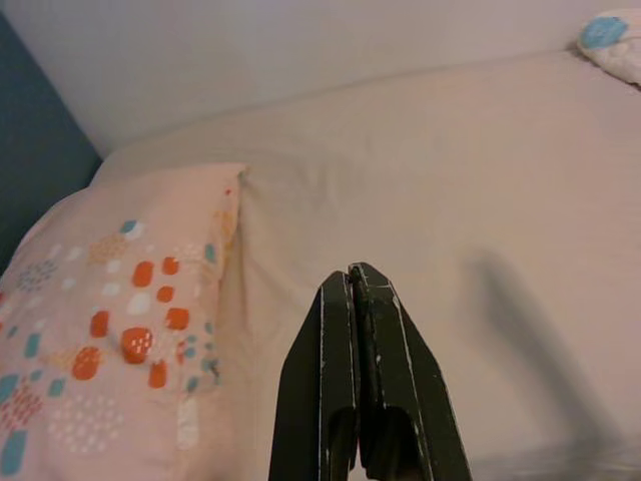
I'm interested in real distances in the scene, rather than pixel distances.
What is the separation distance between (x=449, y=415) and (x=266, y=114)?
954mm

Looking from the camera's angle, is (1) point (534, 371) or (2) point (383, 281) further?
(1) point (534, 371)

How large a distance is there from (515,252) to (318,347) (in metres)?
0.55

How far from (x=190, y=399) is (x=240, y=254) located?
10.92 inches

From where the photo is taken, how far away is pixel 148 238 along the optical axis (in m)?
0.56

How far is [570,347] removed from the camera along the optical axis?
464mm

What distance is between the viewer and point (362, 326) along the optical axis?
8.3cm

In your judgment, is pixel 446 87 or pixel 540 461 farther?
pixel 446 87

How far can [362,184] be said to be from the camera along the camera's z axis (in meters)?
0.74

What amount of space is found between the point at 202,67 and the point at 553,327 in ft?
2.78

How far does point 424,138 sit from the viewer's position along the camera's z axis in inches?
31.45

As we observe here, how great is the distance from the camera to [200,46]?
0.89 m

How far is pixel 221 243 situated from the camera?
625mm

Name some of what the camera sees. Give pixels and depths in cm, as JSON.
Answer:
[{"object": "pale pink pillow", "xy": [111, 332], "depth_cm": 46.6}]

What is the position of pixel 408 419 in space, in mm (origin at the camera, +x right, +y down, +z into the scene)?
(14, 28, 65)

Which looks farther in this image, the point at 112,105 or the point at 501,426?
the point at 112,105

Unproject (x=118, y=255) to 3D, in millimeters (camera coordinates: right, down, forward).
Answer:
(-263, 18, 537)

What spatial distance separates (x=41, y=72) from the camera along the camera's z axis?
888mm
